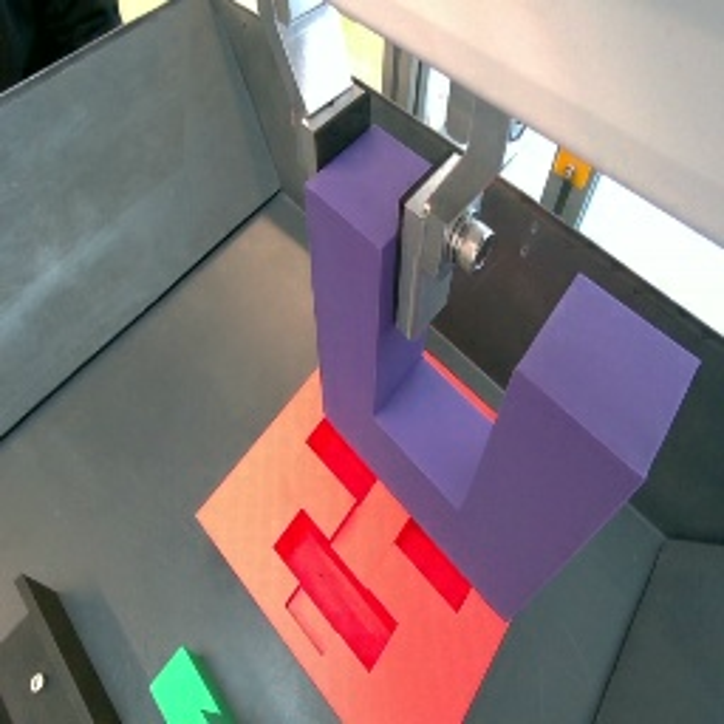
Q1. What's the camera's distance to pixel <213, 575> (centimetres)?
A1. about 39.9 cm

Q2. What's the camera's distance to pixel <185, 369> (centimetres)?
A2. about 49.0 cm

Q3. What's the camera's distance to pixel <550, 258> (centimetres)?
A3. about 39.1 cm

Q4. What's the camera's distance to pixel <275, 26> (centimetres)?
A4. about 11.9 cm

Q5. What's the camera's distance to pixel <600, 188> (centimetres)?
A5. about 48.8 cm

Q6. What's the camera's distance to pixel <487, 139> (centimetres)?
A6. about 10.4 cm

